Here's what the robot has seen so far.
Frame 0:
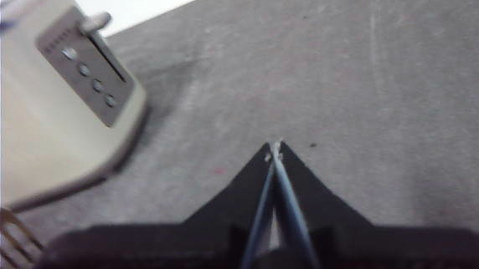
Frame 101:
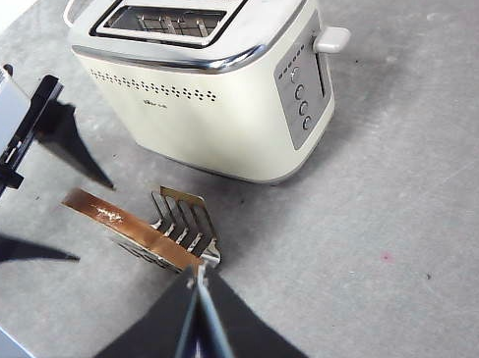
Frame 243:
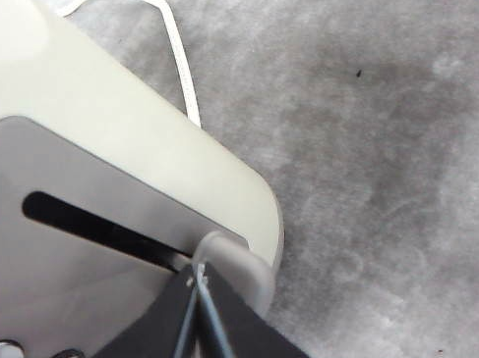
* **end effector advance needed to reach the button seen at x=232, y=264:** 16 mm.
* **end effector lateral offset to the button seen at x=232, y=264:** 10 mm right.
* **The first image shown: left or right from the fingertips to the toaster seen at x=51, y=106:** Left.
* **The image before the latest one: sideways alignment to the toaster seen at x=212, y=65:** 10 mm right.
